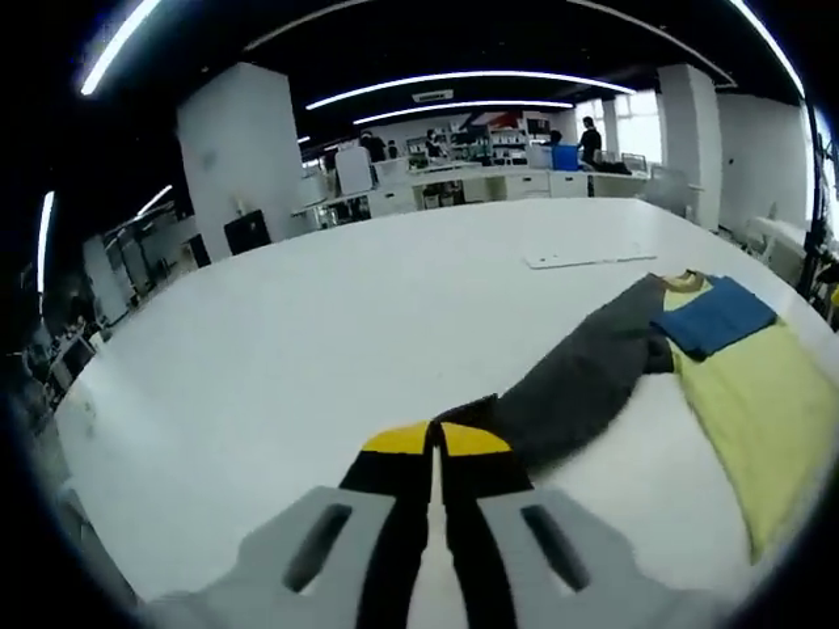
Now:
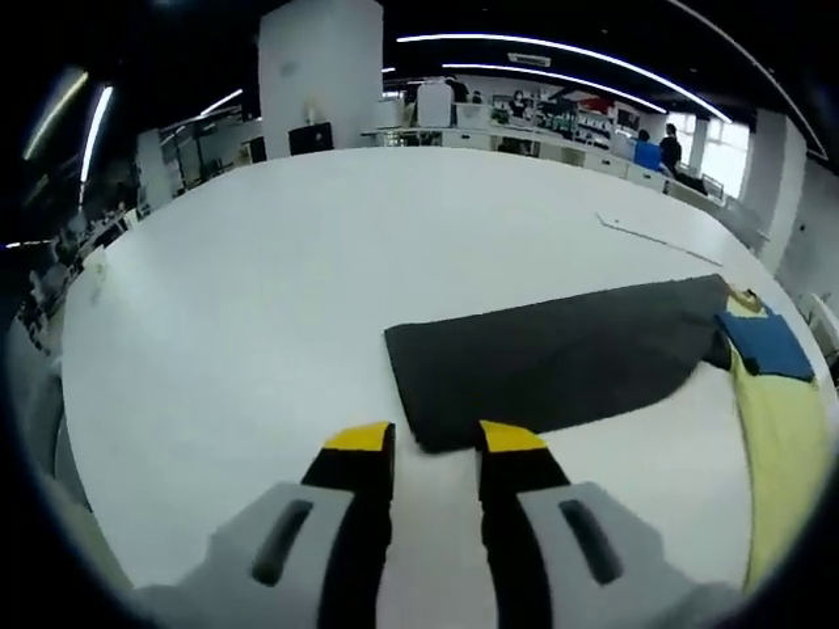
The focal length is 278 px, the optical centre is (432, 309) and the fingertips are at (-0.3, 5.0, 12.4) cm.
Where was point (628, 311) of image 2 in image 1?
[560, 360]
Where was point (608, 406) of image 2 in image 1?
[564, 446]
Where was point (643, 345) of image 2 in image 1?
[581, 387]
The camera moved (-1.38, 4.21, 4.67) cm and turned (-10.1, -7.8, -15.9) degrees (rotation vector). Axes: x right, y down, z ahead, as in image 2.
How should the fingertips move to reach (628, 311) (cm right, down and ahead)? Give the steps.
Same point in image 1: (560, 360)
Lens distortion: too large to triangulate
Estimated depth ~ 19.5 cm
Right of the camera ~ 16.8 cm
Down from the camera ~ 0.2 cm
Offset = (right, down, depth) - fingertips = (16.8, 0.2, 19.5) - (-0.3, 5.0, 12.4) = (17.1, -4.8, 7.1) cm
Between the fingers? no
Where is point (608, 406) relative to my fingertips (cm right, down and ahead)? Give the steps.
Same point in image 1: (564, 446)
Lens distortion: too large to triangulate
Estimated depth ~ 13.4 cm
Right of the camera ~ 10.5 cm
Down from the camera ~ 5.8 cm
Offset = (right, down, depth) - fingertips = (10.5, 5.8, 13.4) - (-0.3, 5.0, 12.4) = (10.8, 0.8, 1.0) cm
Between the fingers? no
